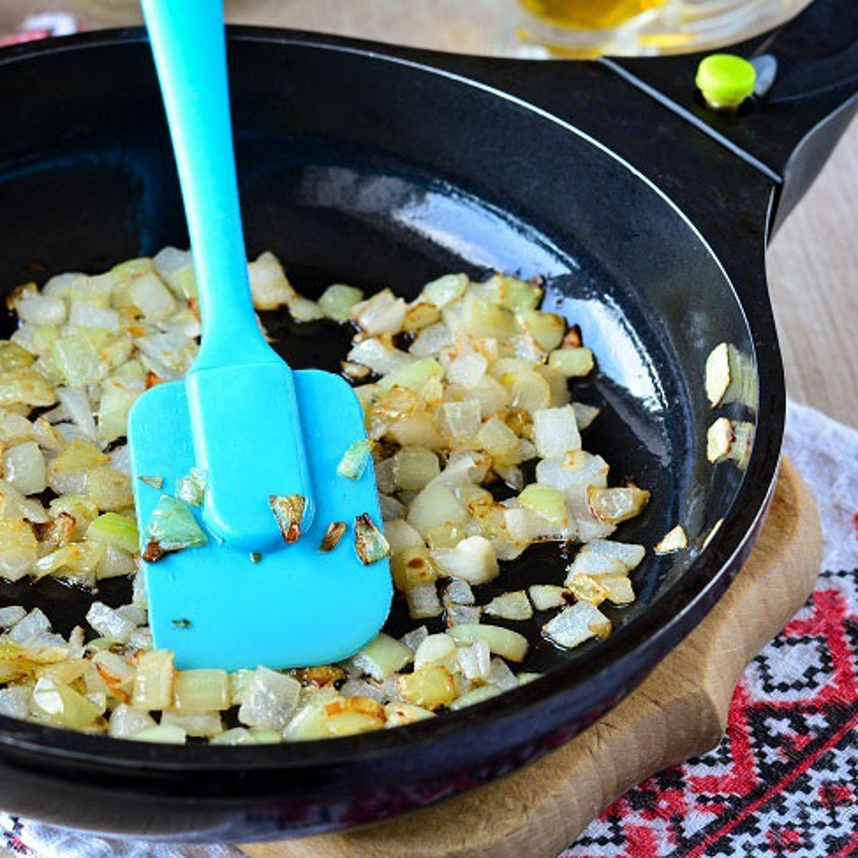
the spatula blade at (284, 578) depth from viewpoint: 53 centimetres
depth excess of the surface at (370, 284) over the surface at (406, 680): 12 centimetres
farthest of the frying pan rim at (113, 749) and the surface at (231, 675): The surface at (231, 675)
lens-to-surface at (231, 598) distance: 52 centimetres
d(the frying pan rim at (113, 749), the spatula blade at (284, 578)): 9 centimetres
